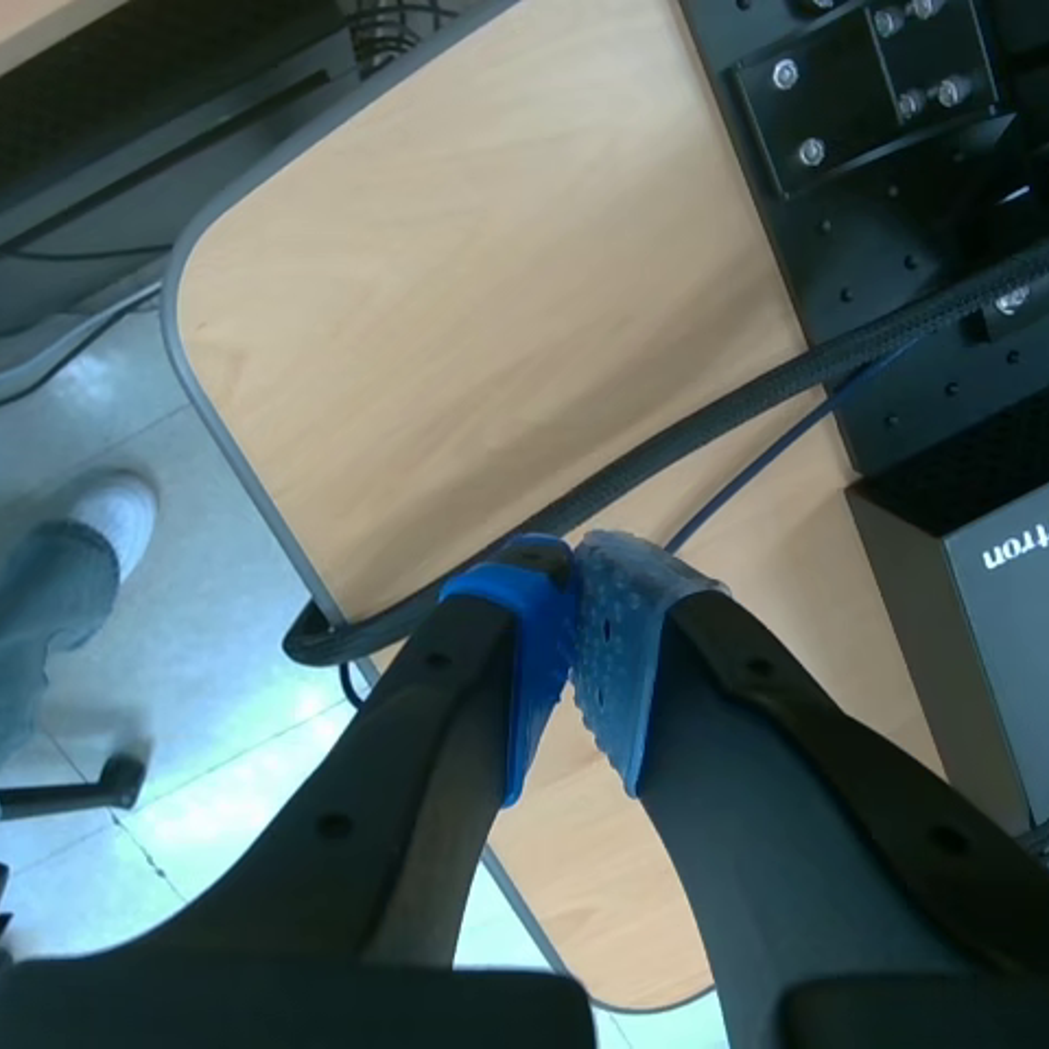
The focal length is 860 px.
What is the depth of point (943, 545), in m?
0.32
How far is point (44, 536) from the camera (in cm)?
101.2
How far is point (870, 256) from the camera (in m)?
0.35
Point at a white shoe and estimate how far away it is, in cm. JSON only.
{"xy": [116, 503], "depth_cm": 103.5}
